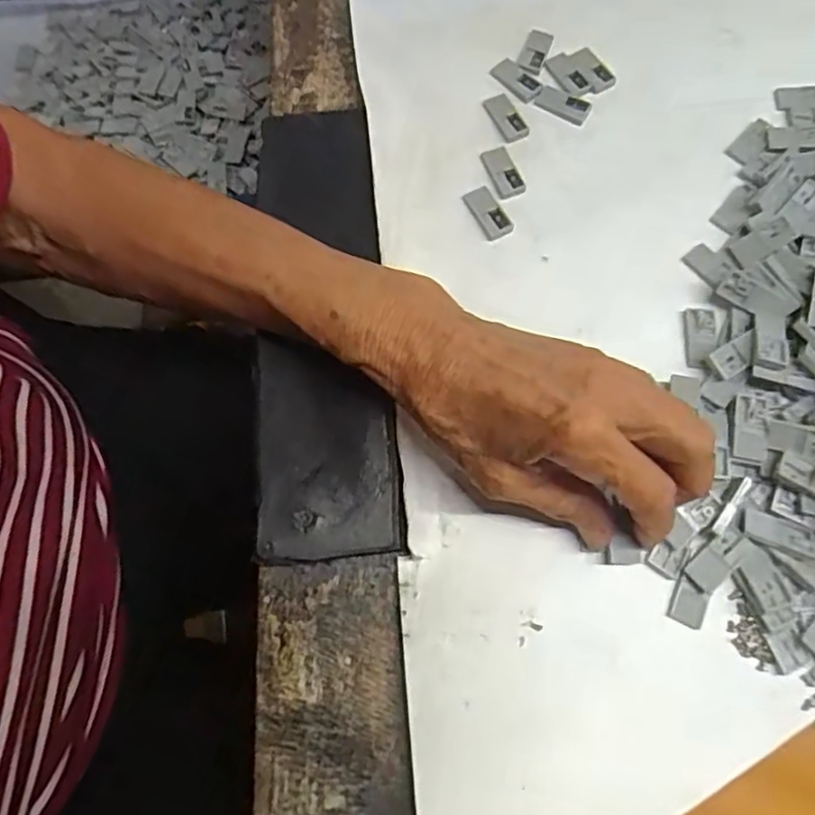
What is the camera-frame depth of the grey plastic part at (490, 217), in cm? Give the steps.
Opposite edges: (473, 190), (503, 237)
Physical size parallel to the image plane ≈ 2.7 cm
Size in pixels = √((503 − 473)² + (237 − 190)²) = 56 px
Focal length ≈ 650 px
Distance = focal length × physical size ÷ size in pixels = 650 × 2.7 ÷ 56 = 31.3 cm
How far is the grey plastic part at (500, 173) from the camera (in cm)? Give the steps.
Opposite edges: (491, 149), (514, 197)
Physical size parallel to the image plane ≈ 2.7 cm
Size in pixels = √((514 − 491)² + (197 − 149)²) = 53 px
Distance = focal length × physical size ÷ size in pixels = 650 × 2.7 ÷ 53 = 33.1 cm
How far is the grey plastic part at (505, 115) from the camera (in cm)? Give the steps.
Opposite edges: (492, 97), (519, 140)
Physical size parallel to the image plane ≈ 2.7 cm
Size in pixels = √((519 − 492)² + (140 − 97)²) = 51 px
Distance = focal length × physical size ÷ size in pixels = 650 × 2.7 ÷ 51 = 34.4 cm
